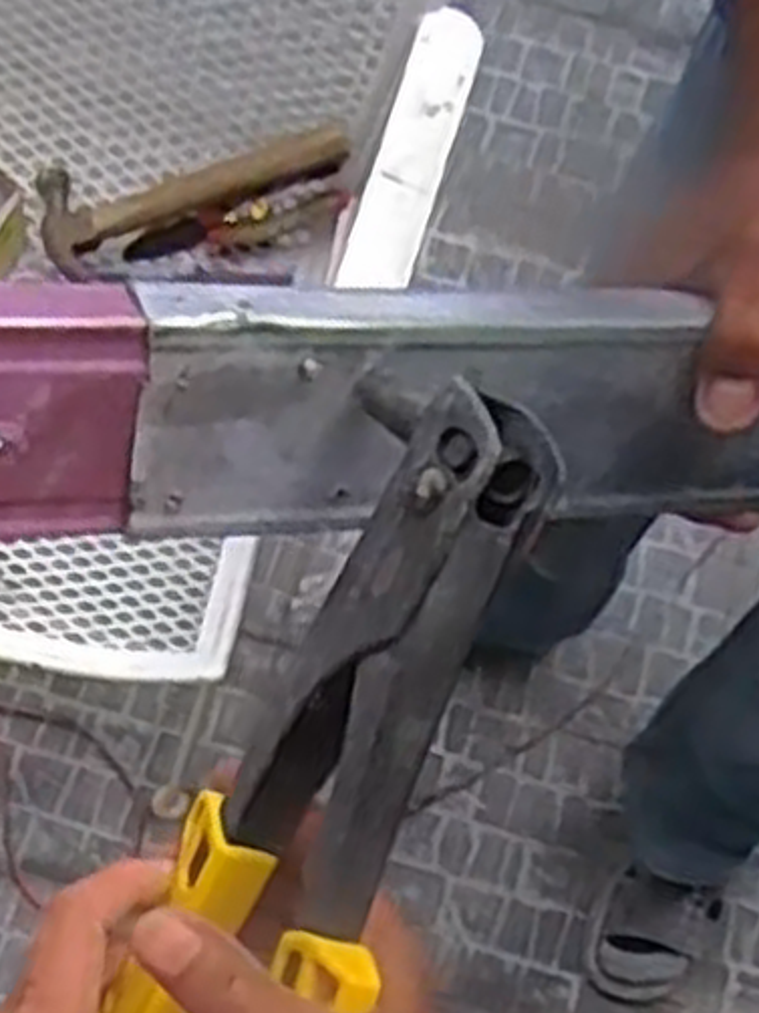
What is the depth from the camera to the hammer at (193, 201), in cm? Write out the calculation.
Edge pixels: (39, 234), (347, 189)
Physical size parallel to the image plane ≈ 26.3 cm
Apparent size = √((347 − 39)² + (234 − 189)²) = 311 px
Focal length ≈ 1450 px
Depth = focal length × physical size ÷ apparent size = 1450 × 26.3 ÷ 311 = 122.6 cm
